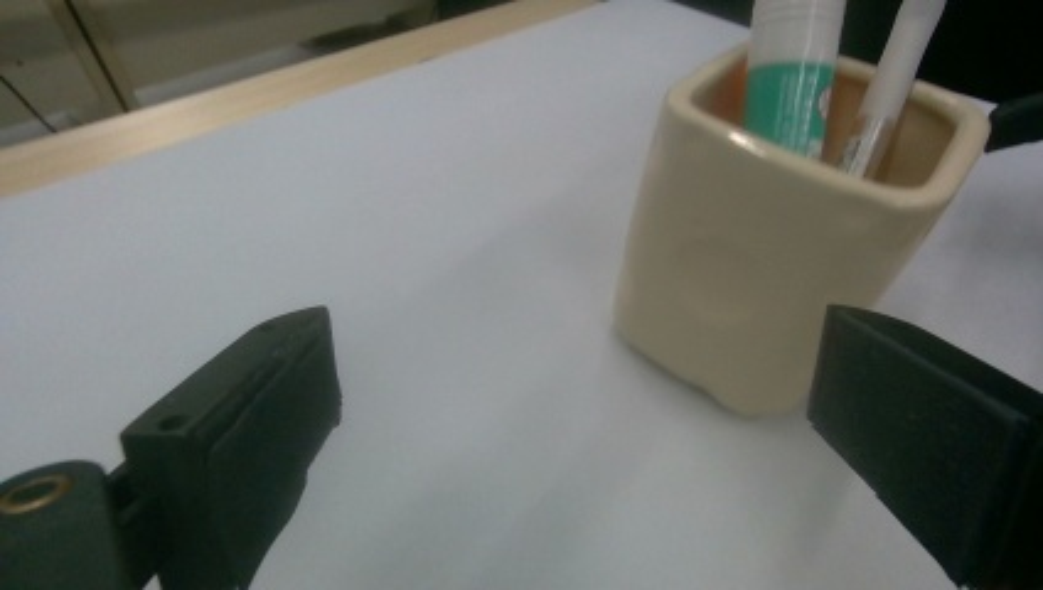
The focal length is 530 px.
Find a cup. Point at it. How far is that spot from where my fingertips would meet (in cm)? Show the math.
Where the fingertips would meet: pixel (570, 325), depth ≈ 11.2 cm
Cup: pixel (763, 269), depth ≈ 15.4 cm
Forward = object depth - fingertip depth = 15.4 - 11.2 = 4.2 cm
Right of the fingertips ≈ 6.0 cm
Down from the fingertips ≈ -1.4 cm
Total distance = √(forward² + right² + down²) = √(4.2² + 6.0² + (-1.4)²) = 7.5 cm
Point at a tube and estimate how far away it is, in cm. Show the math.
Location: (795, 74)
Edge pixels: (746, 66), (833, 80)
Size in pixels = √((833 - 746)² + (80 - 66)²) = 88 px
True size ≈ 2.6 cm
Distance from the camera = focal length · true size / size in pixels = 530 · 2.6 / 88 = 15.7 cm
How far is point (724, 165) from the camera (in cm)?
14.5
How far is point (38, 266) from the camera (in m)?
0.24
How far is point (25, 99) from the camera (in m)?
1.07
